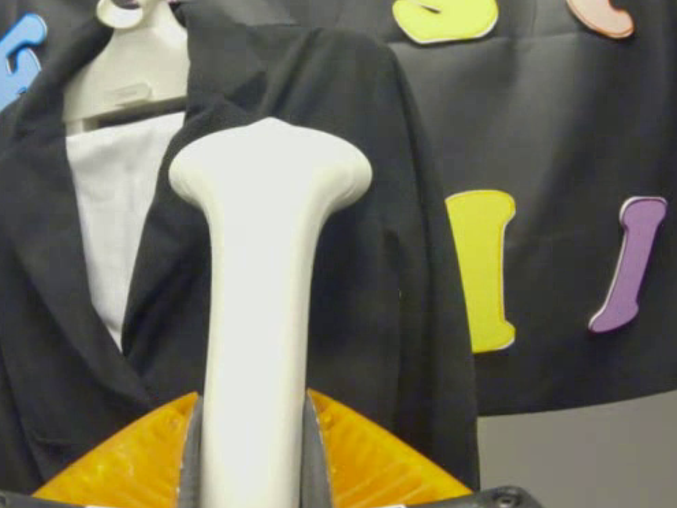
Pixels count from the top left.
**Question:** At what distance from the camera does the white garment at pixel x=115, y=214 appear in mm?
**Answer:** 293 mm.

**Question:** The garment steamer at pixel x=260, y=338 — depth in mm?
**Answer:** 123 mm.

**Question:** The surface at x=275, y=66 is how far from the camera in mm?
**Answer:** 287 mm.

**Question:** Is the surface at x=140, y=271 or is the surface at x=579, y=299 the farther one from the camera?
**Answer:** The surface at x=579, y=299.

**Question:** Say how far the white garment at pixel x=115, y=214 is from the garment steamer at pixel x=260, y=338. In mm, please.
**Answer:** 229 mm.

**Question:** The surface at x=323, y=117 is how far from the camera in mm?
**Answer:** 286 mm.

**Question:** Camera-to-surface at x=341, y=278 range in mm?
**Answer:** 285 mm.

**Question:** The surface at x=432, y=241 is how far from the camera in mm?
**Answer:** 311 mm.

